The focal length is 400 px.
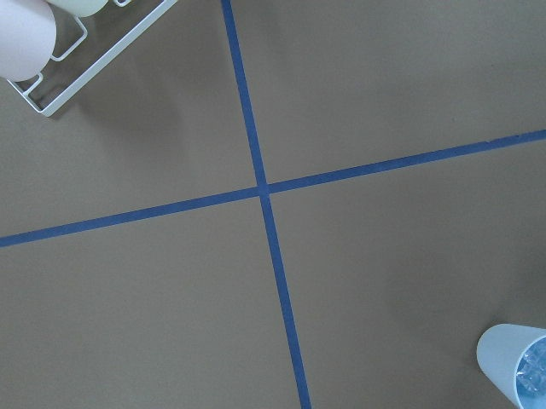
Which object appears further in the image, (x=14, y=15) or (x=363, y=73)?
(x=363, y=73)

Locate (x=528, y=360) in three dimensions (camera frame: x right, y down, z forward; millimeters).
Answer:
(234, 141, 361)

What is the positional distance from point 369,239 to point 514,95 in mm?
210

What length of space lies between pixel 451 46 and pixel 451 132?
0.09 meters

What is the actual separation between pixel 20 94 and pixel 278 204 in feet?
0.95

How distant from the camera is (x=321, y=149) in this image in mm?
405

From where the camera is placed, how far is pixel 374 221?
1.310ft

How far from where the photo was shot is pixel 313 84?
0.41 meters

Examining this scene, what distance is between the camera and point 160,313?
1.302 ft

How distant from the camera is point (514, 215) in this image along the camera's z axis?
39.7cm

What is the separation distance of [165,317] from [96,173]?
0.16 metres

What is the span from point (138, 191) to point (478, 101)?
1.178ft

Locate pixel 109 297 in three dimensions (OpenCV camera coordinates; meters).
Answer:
(-0.165, 0.091, 0.398)

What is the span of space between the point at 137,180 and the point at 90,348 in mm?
175

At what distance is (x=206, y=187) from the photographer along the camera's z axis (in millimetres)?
404

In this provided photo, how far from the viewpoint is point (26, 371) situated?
39.5cm

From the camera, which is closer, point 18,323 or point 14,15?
point 14,15

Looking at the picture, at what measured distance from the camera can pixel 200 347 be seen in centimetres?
39.4

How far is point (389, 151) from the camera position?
0.40m

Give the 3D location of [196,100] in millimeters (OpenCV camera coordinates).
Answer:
(-79, -110, 410)

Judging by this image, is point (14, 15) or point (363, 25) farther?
point (363, 25)
